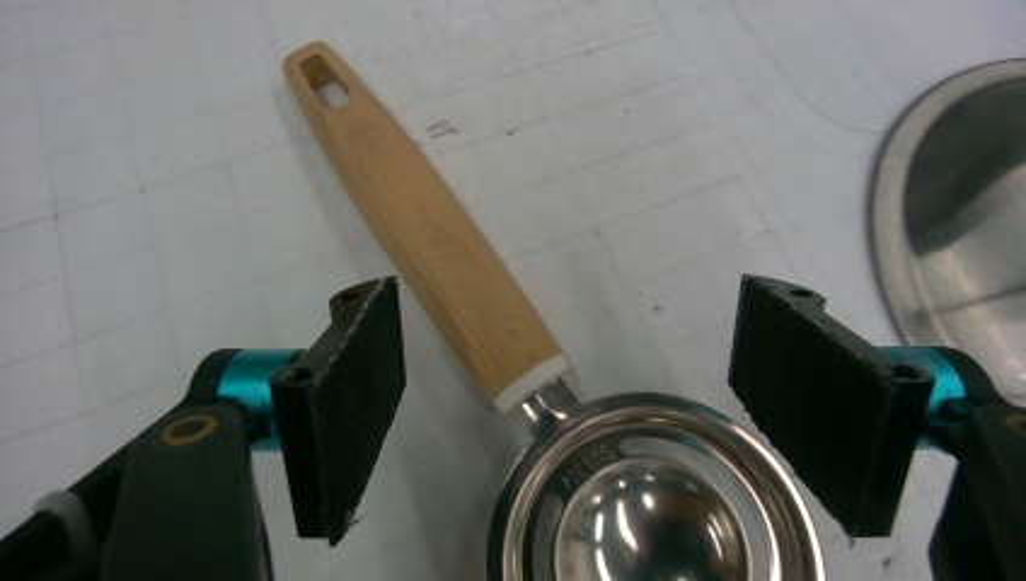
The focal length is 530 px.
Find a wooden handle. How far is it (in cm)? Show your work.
Location: (446, 260)
Opposite edges: (383, 243), (451, 197)
Size in the image = sqrt((451 - 383)**2 + (243 - 197)**2) = 82 px
Real size ~ 2.1 cm
Distance from the camera = focal length * real size / size in the image = 530 * 2.1 / 82 = 13.6 cm
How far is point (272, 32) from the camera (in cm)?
17.0
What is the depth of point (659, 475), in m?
0.100
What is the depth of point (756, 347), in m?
0.093
